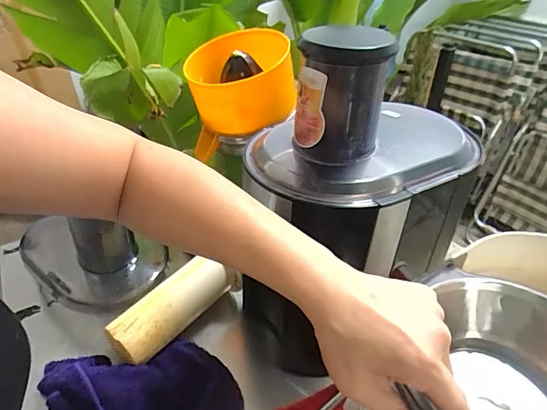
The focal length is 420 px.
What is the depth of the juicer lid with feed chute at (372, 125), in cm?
41.5
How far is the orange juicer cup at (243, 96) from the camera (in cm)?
63.5
